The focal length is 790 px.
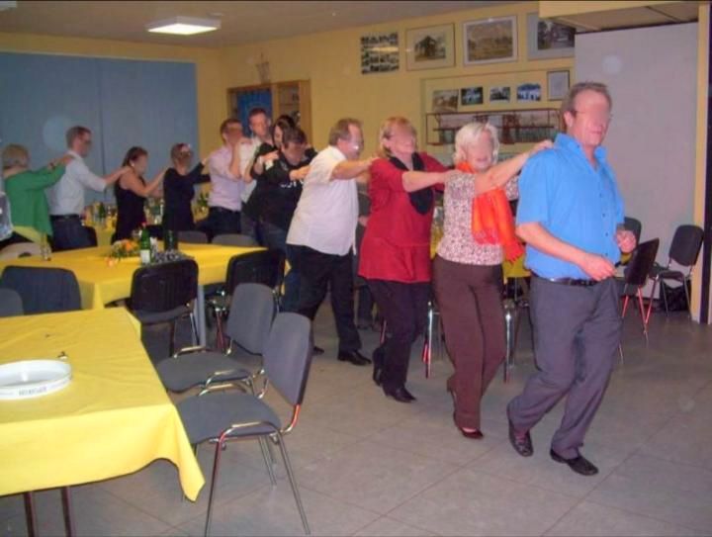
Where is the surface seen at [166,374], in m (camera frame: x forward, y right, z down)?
(3.48, -0.84, 0.47)

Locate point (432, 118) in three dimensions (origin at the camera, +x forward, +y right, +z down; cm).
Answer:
(866, 84, -166)

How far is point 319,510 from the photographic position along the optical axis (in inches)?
120

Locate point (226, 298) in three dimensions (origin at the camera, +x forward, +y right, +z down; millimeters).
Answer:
(5254, -862, 198)

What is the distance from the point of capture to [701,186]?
587 centimetres

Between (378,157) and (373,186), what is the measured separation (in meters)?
0.15

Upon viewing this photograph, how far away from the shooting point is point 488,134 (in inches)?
139

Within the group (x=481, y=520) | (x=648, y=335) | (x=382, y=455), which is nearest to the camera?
(x=481, y=520)

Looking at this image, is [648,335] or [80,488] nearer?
[80,488]

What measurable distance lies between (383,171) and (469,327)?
892 mm

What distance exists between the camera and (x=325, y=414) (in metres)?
4.15

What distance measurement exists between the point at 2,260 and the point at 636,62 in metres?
4.98

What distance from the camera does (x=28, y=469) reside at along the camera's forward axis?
2.14 meters

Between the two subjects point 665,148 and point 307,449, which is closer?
point 307,449

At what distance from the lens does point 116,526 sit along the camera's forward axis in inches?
117

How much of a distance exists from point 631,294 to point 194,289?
2.85m

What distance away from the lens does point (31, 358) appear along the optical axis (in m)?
2.88

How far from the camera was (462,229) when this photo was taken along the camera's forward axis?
355cm

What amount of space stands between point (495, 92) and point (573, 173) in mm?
5299

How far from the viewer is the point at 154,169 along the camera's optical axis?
1038 centimetres

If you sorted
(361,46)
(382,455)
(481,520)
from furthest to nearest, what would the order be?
(361,46), (382,455), (481,520)

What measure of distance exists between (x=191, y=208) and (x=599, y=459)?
188 inches

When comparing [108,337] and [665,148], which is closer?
[108,337]
